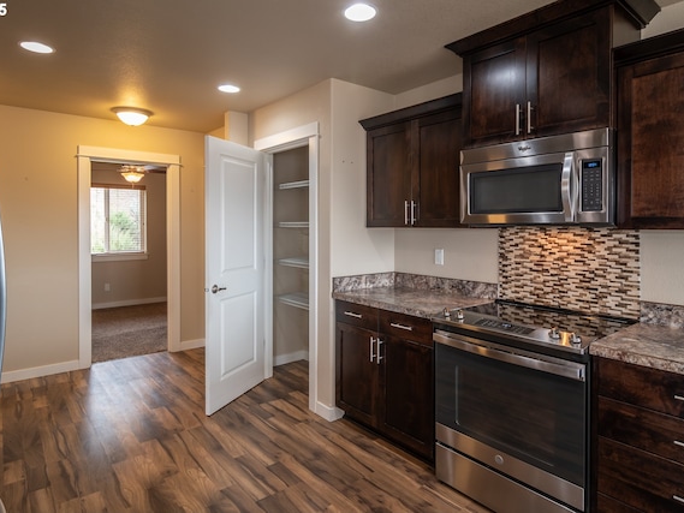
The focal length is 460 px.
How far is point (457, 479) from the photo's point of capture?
2469mm

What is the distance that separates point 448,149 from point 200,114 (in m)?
2.67

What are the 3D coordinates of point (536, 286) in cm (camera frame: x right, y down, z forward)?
(118, 18, 282)

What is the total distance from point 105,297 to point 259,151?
5260 mm

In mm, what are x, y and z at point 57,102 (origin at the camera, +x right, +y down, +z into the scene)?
(-2518, -1360, 4044)

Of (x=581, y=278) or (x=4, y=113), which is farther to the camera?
(x=4, y=113)

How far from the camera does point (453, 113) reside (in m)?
2.89

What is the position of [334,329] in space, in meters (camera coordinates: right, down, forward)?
(-0.05, 0.54, 3.39)

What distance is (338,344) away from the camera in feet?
11.0

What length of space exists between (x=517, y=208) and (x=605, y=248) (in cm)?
54

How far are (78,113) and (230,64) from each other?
7.36ft

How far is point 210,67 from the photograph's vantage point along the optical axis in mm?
3146

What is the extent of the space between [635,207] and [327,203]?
1.94 m

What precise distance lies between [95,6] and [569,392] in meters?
2.88

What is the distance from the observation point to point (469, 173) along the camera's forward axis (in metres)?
2.64

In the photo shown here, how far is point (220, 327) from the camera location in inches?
141

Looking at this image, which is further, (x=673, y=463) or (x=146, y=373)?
(x=146, y=373)

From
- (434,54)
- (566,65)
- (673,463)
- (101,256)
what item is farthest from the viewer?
(101,256)

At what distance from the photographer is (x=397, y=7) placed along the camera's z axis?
2.30 metres

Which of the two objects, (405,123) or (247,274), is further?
(247,274)

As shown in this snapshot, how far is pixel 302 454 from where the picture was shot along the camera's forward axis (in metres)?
2.88

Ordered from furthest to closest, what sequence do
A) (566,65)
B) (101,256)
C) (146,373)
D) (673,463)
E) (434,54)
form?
(101,256) → (146,373) → (434,54) → (566,65) → (673,463)

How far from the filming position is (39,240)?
4352mm
